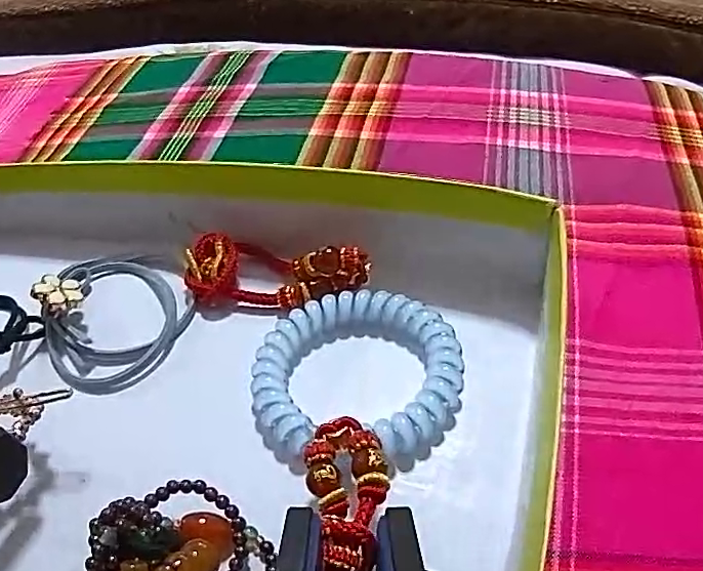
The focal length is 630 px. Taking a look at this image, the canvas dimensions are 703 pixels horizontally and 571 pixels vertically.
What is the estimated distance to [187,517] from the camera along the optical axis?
12.8 centimetres

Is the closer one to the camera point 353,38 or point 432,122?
point 432,122

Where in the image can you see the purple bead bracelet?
[164, 565]

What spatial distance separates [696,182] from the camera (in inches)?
8.30

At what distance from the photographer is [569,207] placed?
0.686 feet

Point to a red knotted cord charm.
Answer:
[343,555]

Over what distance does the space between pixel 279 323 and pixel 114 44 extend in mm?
397

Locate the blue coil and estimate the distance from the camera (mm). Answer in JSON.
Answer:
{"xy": [359, 364], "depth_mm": 166}

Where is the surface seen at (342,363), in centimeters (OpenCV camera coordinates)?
(-0.2, 2.1, 16.7)

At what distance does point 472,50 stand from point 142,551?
368 mm

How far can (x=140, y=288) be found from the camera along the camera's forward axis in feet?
0.64

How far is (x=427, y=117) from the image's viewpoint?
0.25 m

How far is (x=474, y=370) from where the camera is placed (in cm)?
16.3

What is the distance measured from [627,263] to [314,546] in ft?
0.45

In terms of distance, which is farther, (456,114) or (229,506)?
(456,114)

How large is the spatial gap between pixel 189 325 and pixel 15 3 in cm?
49.7

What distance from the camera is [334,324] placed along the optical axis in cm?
17.2

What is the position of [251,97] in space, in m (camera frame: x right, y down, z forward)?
(-0.045, -0.086, 0.277)

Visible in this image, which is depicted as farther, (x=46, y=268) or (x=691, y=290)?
(x=46, y=268)

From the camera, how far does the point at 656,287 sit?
0.18 meters
